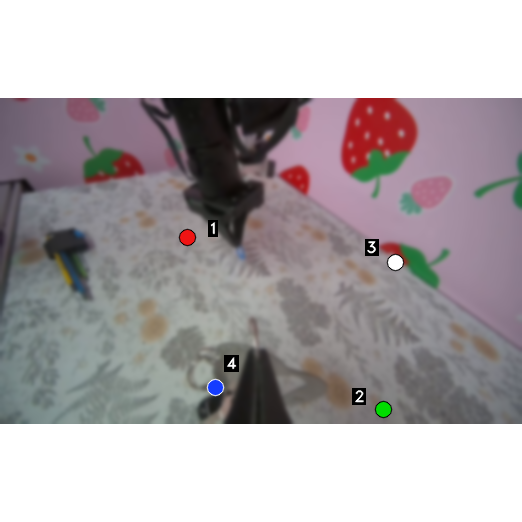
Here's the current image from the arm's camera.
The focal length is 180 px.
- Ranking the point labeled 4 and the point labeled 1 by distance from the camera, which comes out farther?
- The point labeled 1.
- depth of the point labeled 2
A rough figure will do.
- 252 mm.
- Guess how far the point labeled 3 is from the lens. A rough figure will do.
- 456 mm.
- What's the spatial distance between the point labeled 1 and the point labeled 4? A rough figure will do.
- 296 mm.
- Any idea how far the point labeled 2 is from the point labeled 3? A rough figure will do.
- 325 mm.
